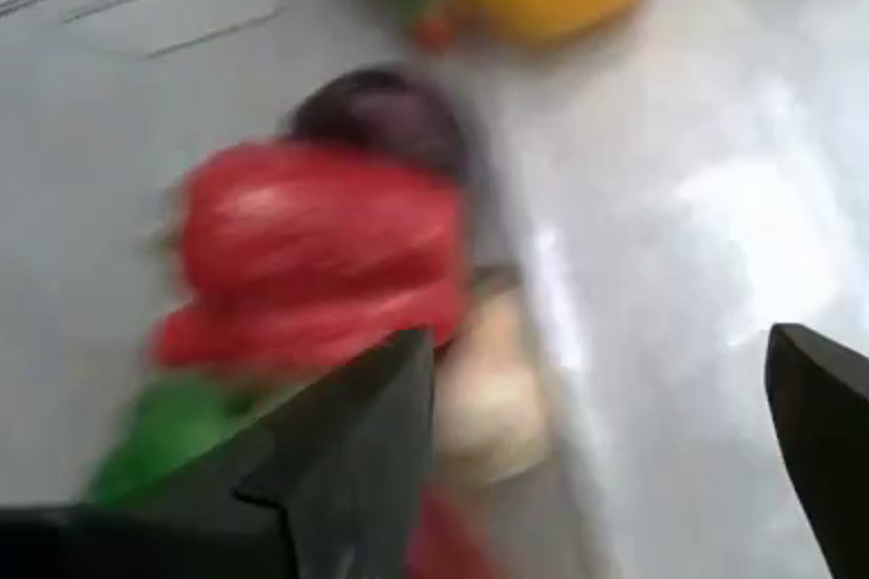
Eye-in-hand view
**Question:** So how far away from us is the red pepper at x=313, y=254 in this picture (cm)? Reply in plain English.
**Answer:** It's roughly 19 centimeters from the lens.

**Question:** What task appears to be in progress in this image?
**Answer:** Picking up or sorting vegetables

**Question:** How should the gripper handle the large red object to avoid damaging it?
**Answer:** It should close slowly around the sides and apply only gentle pressure, as the object looks like a pepper that could bruise or crush.

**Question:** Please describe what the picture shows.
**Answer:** The blurred picture shows a dark two-fingered gripper over a pale grey surface with a group of what appear to be vegetables, including a large red one, a dark purple one, a green one and a cream-coloured one, with a yellow object at the top edge.

